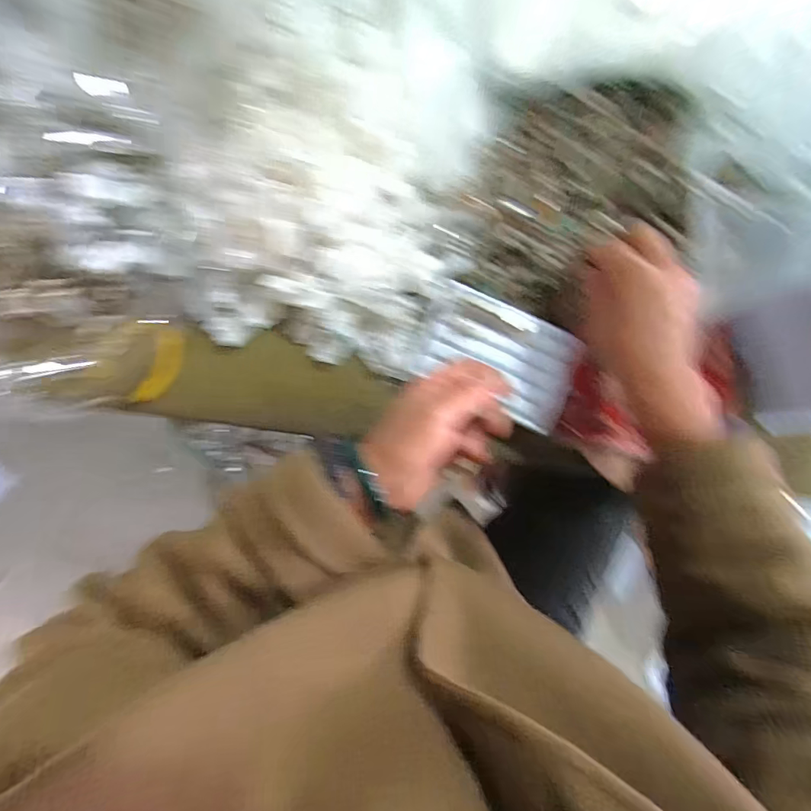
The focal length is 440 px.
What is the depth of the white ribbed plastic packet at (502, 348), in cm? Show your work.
Endpoints: (425, 323), (568, 390)
Real size ≈ 14.2 cm
Size in the image = √((568 - 425)² + (390 - 323)²) = 158 px
Distance from the camera = focal length · real size / size in the image = 440 · 14.2 / 158 = 39.5 cm
